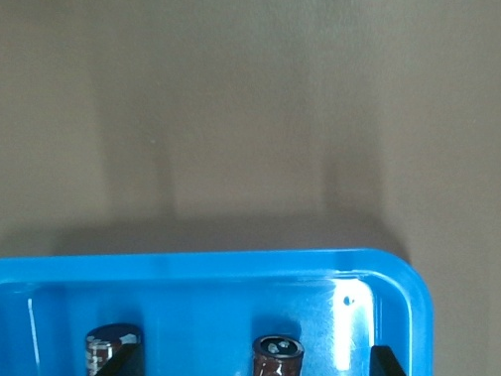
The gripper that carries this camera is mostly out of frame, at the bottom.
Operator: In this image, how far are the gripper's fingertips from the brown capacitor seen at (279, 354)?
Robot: The distance from the fingertips to the brown capacitor seen at (279, 354) is 1.7 inches.
